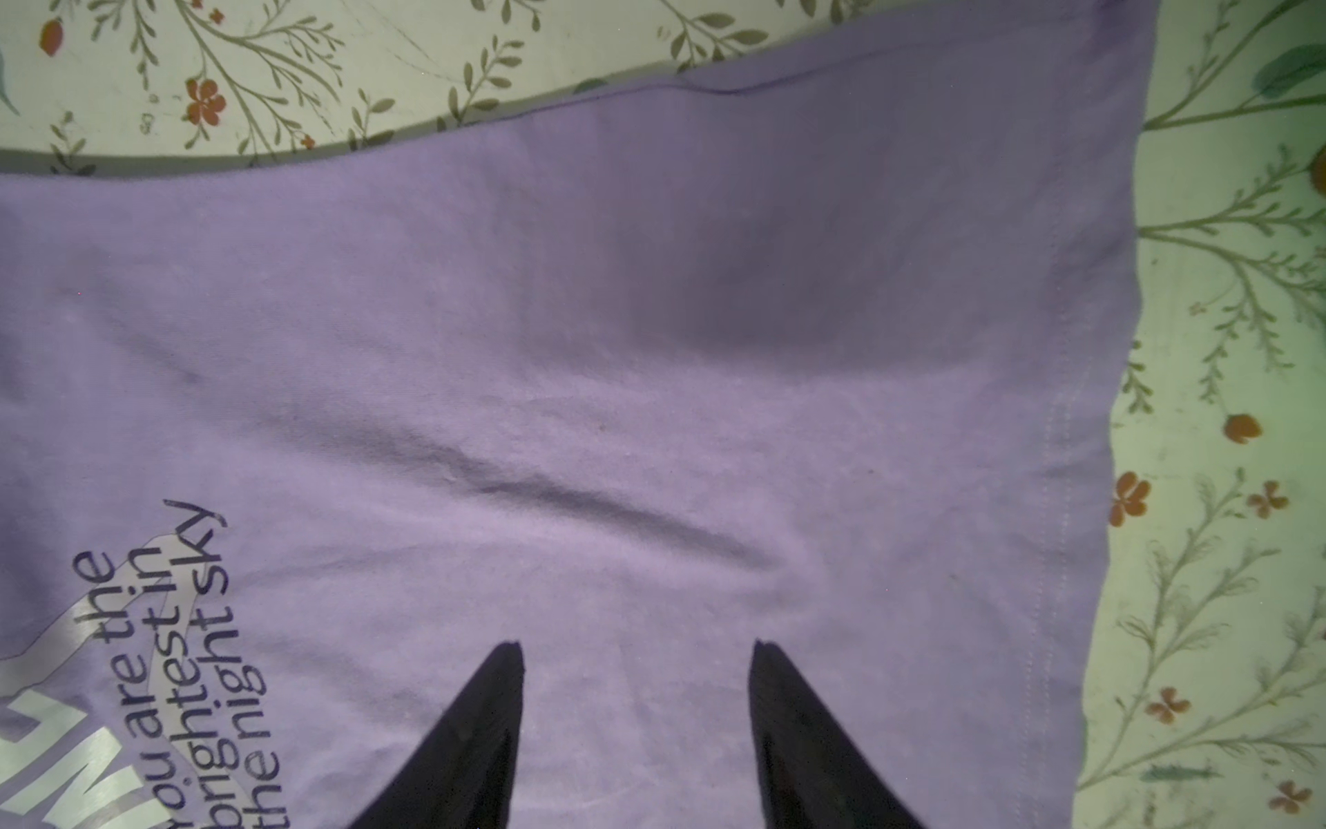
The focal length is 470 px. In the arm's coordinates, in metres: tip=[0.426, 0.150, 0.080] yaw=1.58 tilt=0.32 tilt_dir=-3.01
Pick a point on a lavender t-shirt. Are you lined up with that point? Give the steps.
Lavender t-shirt: at (646, 358)
Where the gripper would land: (642, 528)
Gap right in the picture ≈ 0.002 m
Gap up in the picture ≈ 0.055 m
Picture right, in the arm's axes = (cos(yaw), sin(yaw)) = (cos(1.58), sin(1.58)) = (-0.009, 1.000)
Picture up, in the arm's axes = (-sin(yaw), cos(yaw)) = (-1.000, -0.009)
Move = gap right × picture right + gap up × picture up = 0.002 × (-0.009, 1.000) + 0.055 × (-1.000, -0.009) = (-0.055, 0.002) m
Goal = tip + move = (0.426, 0.150) + (-0.055, 0.002) = (0.371, 0.152) m
Length of the move = √((-0.055)² + 0.002²) = 0.055 m
Lined up (within 0.02 m)? 0.055 ≥ 0.02, so no
